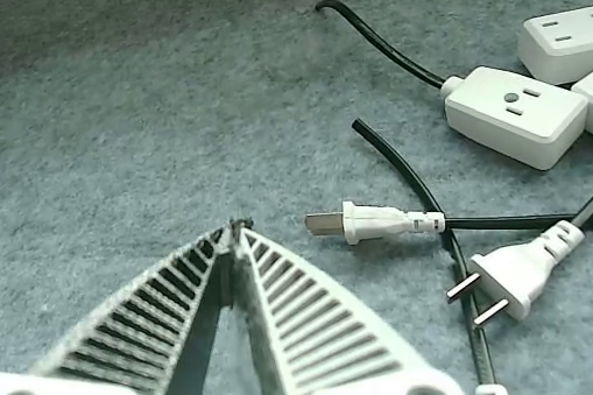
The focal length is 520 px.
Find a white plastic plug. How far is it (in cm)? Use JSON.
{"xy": [527, 119], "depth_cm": 20.9}
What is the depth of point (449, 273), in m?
0.198
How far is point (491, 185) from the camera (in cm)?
21.7
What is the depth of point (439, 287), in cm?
19.5
